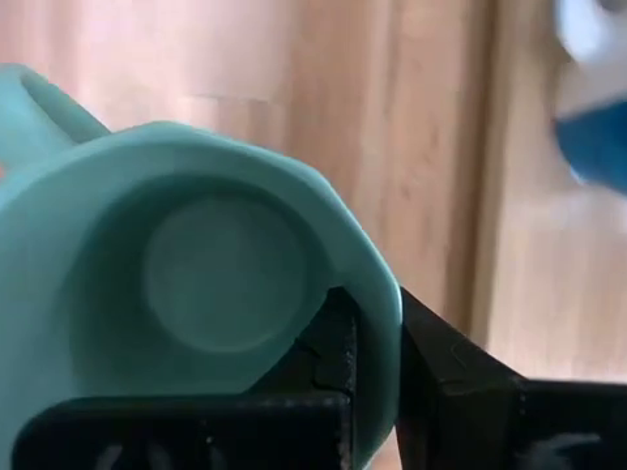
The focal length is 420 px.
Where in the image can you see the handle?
[21,105]

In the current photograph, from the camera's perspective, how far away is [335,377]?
0.204ft

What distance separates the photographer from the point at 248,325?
13.3cm

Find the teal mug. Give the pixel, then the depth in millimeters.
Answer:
(165, 276), 129 millimeters

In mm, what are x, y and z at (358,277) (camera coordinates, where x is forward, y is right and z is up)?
(90, 10, -9)

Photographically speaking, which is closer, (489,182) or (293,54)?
(293,54)

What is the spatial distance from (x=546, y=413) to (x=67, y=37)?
175 mm

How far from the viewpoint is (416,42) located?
172 mm

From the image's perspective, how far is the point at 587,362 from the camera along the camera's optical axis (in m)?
0.160

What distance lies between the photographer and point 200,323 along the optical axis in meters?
0.132

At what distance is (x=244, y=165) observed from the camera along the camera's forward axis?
0.251 ft

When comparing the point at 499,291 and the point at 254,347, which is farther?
the point at 499,291

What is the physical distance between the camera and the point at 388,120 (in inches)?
6.88

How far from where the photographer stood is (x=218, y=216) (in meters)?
0.128

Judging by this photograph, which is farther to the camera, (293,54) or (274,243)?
(293,54)

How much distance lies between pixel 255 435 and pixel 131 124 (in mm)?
146

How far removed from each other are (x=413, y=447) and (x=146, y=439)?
50 millimetres

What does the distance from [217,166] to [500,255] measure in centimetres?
12.7

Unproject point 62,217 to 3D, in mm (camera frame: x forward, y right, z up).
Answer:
(82, -48, 3)
